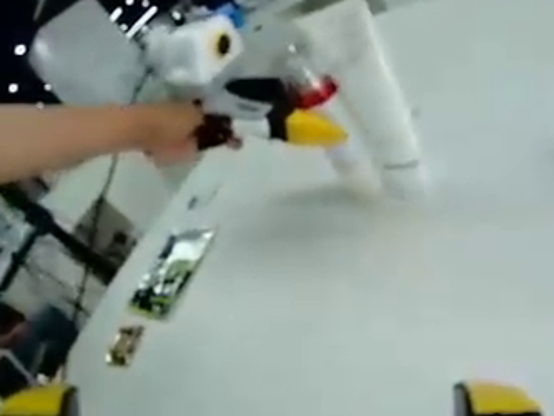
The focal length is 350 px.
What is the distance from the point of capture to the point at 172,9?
4.562m

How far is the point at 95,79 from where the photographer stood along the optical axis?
3.918 meters

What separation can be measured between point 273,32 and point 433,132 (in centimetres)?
246.5

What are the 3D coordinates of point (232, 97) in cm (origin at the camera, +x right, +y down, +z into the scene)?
(-4.1, -10.4, 31.2)

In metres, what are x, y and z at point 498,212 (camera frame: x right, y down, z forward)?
(0.179, 0.000, 0.241)

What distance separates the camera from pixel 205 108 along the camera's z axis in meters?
0.312

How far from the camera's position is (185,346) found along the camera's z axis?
1.133 feet

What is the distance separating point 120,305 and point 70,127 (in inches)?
12.29

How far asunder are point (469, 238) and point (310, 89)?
0.177m

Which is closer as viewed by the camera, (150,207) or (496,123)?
(496,123)

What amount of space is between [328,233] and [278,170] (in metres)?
0.181

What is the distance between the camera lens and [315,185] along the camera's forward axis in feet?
1.376

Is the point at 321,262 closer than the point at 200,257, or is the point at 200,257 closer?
the point at 321,262

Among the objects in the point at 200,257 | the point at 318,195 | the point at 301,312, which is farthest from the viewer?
the point at 200,257

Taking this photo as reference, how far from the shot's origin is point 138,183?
2.025 metres

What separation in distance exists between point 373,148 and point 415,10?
0.630 meters

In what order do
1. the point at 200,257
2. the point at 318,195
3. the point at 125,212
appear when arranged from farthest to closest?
the point at 125,212
the point at 200,257
the point at 318,195

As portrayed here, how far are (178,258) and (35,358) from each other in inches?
52.45

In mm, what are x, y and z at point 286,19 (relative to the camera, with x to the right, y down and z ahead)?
(86, -1465, 2415)

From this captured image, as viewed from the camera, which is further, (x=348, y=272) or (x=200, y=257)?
(x=200, y=257)

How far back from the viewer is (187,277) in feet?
1.447

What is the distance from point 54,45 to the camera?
350.9cm

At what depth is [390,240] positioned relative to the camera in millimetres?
292
